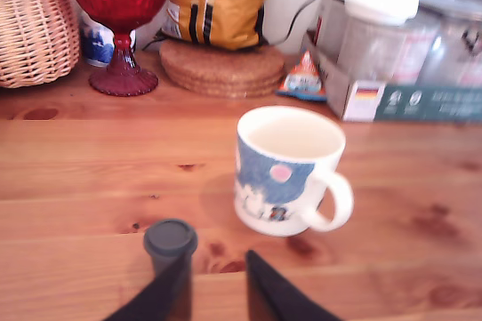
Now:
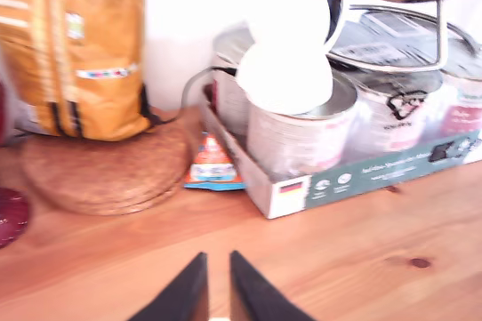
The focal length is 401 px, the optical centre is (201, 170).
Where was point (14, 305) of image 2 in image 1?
[141, 122]
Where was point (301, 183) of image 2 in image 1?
[377, 90]
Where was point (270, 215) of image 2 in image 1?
[344, 116]
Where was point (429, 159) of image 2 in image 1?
out of view
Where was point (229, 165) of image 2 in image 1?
[317, 80]
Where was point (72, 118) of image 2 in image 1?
[206, 20]
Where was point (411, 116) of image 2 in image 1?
[481, 54]
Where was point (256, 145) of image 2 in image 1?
[345, 56]
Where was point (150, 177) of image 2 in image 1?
[252, 72]
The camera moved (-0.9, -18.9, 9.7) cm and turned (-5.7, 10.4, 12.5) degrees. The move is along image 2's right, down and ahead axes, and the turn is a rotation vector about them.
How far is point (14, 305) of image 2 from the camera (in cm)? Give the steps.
Same point in image 1: (141, 122)
Lens distortion: small
With the camera's turn undone = (141, 122) rotated by (5.7, -10.4, -12.5) degrees = (48, 101)
Shift in y = 101 - 305 = -204 px
Pixels from centre = 101 - 170 = -69 px
Depth = (focal length * move down - pixels from centre * move ahead) / shift = (401 * (-18.9) - (-69) * 9.7) / (-204) = (-7578.9 - (-669.3)) / (-204) = -6909.6 / (-204) = 33.9 cm
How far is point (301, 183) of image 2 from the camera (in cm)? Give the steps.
Same point in image 1: (377, 90)
Lens distortion: small
With the camera's turn undone = (377, 90) rotated by (5.7, -10.4, -12.5) degrees = (275, 26)
Shift in y = 26 - 183 = -157 px
Pixels from centre = 26 - 170 = -144 px
Depth = (focal length * move down - pixels from centre * move ahead) / shift = (401 * (-18.9) - (-144) * 9.7) / (-157) = (-7578.9 - (-1396.8)) / (-157) = -6182.1 / (-157) = 39.4 cm
